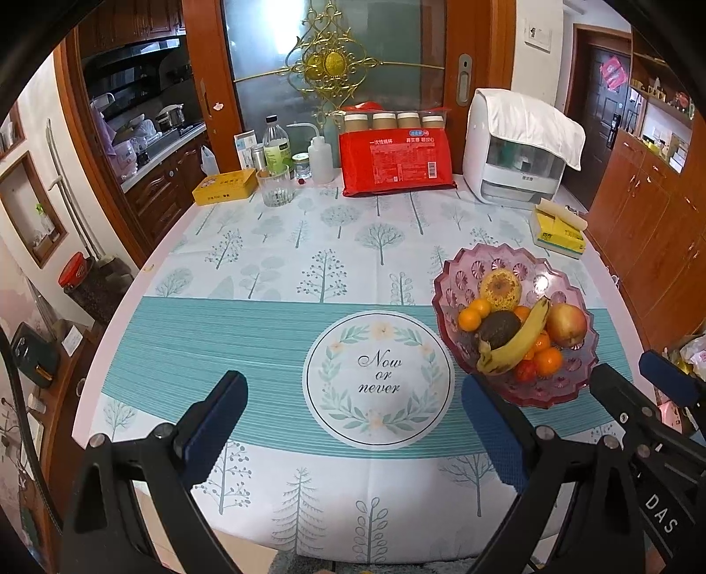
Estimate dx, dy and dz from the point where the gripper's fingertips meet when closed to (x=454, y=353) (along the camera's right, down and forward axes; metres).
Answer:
(0.119, 0.027, 0.161)

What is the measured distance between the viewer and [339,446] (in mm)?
293

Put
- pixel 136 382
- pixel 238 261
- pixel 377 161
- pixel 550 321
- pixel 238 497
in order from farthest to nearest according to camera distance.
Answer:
pixel 377 161 → pixel 238 261 → pixel 136 382 → pixel 550 321 → pixel 238 497

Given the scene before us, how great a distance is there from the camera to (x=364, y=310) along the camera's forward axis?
1.378 ft

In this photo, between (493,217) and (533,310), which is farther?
(493,217)

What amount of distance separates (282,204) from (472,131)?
51.6 centimetres

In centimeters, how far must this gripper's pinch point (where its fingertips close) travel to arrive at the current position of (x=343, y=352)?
24.9

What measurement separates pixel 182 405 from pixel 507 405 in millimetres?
407

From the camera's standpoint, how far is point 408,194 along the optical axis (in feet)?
2.083

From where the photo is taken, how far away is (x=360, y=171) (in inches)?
22.81

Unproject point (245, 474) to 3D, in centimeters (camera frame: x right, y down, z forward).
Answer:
(-13.2, 21.7, 26.7)

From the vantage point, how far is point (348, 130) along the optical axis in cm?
53.7

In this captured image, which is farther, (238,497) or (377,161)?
(377,161)

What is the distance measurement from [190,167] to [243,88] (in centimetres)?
124.5

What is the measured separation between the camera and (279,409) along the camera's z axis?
1.064ft

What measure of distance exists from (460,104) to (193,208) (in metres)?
0.825

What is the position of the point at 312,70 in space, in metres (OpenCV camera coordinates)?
(-0.107, -0.627, 0.542)

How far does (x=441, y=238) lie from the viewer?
1.717ft

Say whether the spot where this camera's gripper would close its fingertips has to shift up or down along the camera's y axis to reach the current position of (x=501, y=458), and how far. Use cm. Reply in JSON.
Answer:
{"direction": "down", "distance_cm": 1.9}

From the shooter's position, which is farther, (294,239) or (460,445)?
(294,239)

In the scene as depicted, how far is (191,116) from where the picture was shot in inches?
61.42

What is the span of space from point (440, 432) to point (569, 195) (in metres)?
3.385

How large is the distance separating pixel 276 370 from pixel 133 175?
4.834 ft

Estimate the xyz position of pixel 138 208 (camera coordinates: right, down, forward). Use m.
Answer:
(-1.171, -0.498, 1.089)

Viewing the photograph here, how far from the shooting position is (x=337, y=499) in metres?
0.250

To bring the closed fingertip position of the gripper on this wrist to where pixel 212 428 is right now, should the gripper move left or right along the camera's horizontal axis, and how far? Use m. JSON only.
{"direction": "left", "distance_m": 0.048}

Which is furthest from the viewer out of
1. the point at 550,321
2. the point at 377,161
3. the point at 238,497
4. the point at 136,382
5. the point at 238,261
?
the point at 377,161
